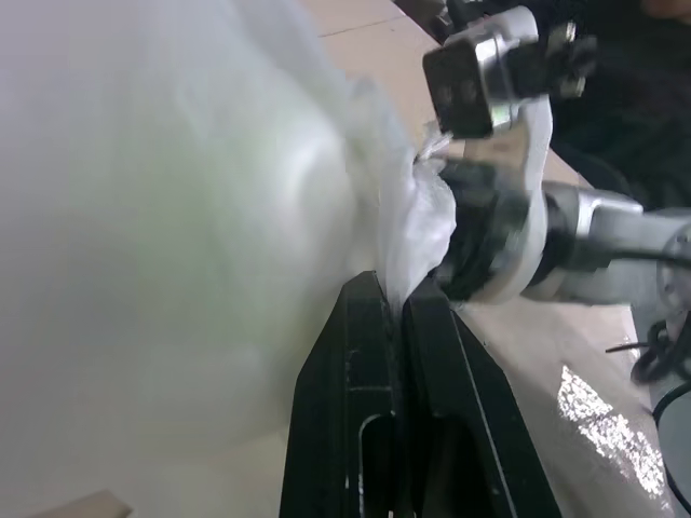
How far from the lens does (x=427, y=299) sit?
0.075 m

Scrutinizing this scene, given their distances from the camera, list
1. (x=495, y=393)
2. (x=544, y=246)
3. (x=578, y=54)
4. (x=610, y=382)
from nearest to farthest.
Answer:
(x=495, y=393)
(x=578, y=54)
(x=544, y=246)
(x=610, y=382)

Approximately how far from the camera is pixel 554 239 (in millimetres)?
186

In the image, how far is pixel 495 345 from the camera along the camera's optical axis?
0.813 feet

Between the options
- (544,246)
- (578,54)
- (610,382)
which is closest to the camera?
(578,54)

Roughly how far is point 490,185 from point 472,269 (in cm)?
3.4

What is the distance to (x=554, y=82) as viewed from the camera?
13.7cm

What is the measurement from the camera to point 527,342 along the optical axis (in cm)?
26.6

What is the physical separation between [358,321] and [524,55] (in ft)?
0.404

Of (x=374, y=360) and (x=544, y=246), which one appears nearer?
(x=374, y=360)

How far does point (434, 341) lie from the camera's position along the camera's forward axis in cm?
6.7

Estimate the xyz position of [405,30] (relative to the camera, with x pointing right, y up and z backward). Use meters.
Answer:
(0.071, 0.283, -0.526)

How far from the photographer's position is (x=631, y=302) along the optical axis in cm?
21.1

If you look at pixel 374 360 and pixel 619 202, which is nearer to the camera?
pixel 374 360

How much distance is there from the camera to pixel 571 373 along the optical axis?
0.890 feet

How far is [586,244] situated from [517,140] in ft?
0.201

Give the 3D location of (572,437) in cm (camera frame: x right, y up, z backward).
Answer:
(12.5, -10.0, -23.5)

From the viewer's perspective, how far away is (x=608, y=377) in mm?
292

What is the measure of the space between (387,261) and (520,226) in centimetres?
10.2

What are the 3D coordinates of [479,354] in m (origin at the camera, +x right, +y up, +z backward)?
(0.021, -0.015, -0.067)

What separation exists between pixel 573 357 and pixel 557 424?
0.214ft

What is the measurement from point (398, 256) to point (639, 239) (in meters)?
0.170

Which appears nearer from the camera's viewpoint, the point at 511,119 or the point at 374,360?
the point at 374,360
